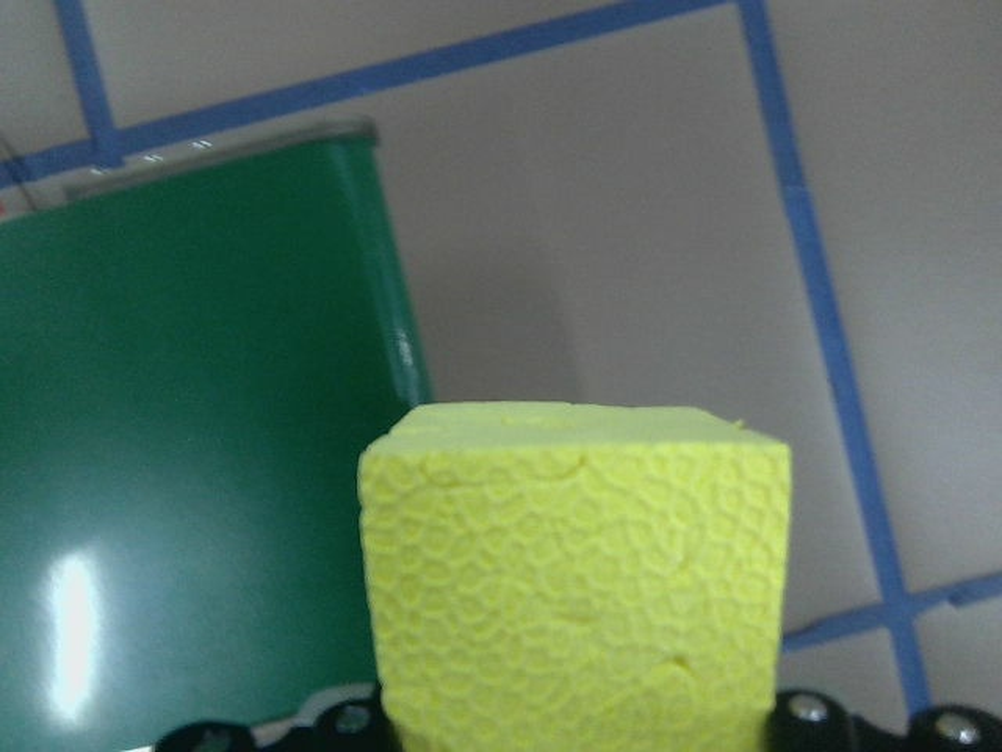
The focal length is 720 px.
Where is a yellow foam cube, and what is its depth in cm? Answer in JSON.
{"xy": [575, 563], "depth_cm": 10.5}
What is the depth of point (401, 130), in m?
0.259
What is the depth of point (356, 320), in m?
0.200
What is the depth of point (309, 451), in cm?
20.2
